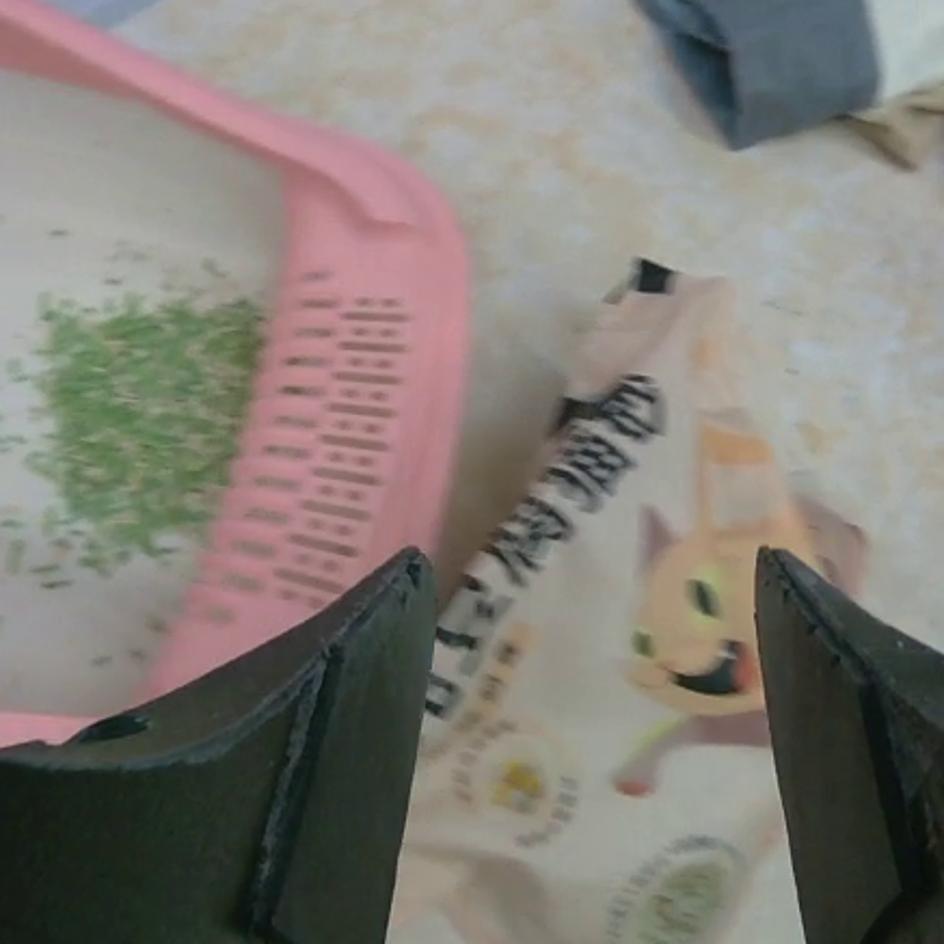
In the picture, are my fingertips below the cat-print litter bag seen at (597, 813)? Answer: No
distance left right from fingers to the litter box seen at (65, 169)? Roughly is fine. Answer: Left: 23 cm
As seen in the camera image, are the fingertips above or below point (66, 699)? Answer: Above
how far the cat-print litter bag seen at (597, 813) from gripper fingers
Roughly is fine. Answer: 15 cm
